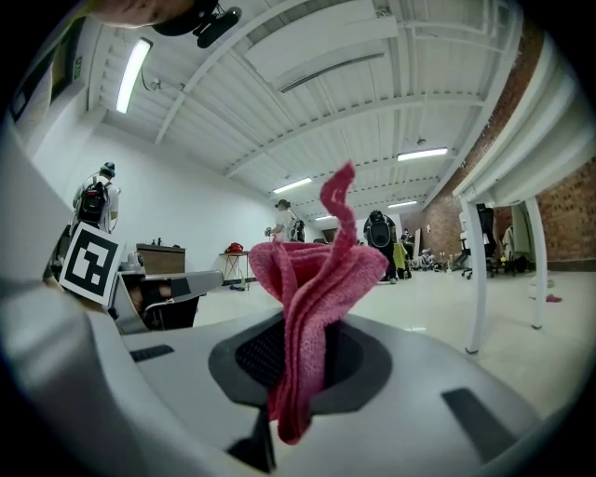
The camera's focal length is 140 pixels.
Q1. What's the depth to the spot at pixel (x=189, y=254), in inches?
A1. 94.6 inches

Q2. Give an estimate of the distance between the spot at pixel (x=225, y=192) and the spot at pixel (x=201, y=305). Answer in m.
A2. 2.842 meters

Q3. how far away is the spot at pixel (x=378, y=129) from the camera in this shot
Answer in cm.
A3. 215.7 centimeters

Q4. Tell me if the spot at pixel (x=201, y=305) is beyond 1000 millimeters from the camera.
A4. Yes

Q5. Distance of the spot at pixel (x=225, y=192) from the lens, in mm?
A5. 3288 millimeters

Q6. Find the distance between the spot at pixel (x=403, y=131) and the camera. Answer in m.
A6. 2.072 meters

